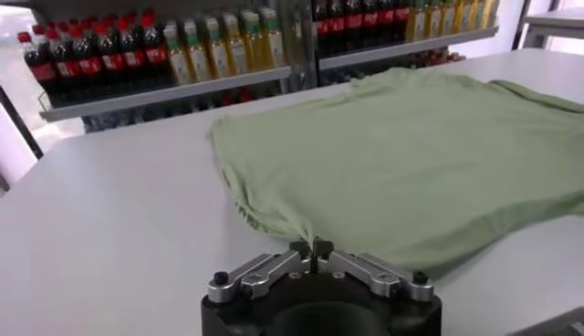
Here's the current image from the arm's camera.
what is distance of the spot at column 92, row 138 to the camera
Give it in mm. 590 millimetres
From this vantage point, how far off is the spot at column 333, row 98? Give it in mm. 607 millimetres
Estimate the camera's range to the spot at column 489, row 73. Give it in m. 0.674 metres
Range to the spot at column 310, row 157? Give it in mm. 430 millimetres
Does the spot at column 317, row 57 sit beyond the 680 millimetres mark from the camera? Yes
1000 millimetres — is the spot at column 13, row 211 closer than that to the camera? Yes
